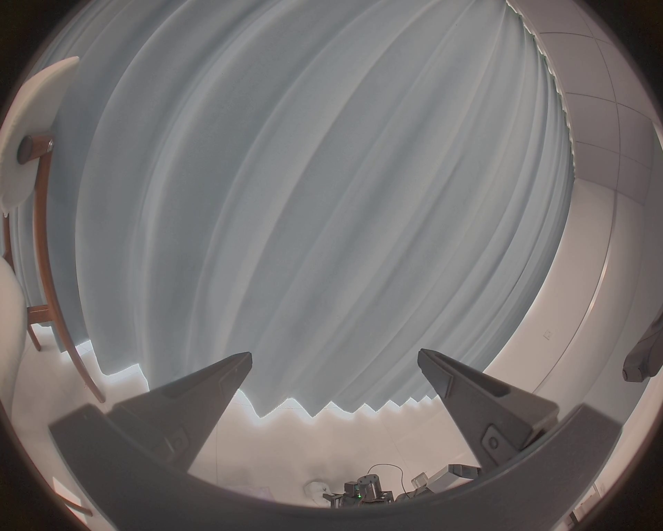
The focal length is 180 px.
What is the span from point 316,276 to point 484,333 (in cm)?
106.9

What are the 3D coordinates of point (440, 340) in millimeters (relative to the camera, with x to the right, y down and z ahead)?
(461, 317, 647)

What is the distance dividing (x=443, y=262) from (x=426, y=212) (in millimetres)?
141

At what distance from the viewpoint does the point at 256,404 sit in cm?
49.2

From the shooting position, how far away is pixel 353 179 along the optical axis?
32.7 centimetres

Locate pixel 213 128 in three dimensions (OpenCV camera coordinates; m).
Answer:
(-0.179, -0.208, 0.196)

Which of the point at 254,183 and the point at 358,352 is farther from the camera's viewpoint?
the point at 358,352

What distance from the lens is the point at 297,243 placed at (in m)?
0.34

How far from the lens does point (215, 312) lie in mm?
328

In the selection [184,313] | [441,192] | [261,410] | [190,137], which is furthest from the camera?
[261,410]

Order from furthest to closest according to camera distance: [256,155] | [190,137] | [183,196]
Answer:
[256,155], [183,196], [190,137]

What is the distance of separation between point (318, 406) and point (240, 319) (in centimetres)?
53.4

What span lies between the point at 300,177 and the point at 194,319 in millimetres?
417

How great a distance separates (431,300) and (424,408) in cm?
100.4

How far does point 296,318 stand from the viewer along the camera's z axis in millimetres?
433

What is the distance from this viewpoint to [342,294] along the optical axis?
368 mm

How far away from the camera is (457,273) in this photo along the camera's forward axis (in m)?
0.49

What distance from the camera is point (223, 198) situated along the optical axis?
0.28 meters

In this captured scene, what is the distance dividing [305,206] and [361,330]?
0.39 meters

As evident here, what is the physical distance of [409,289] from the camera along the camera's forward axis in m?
0.46

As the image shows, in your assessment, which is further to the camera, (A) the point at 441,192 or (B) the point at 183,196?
(A) the point at 441,192

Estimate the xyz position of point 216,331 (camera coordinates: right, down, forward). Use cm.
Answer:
(-24.5, 14.0, 32.3)
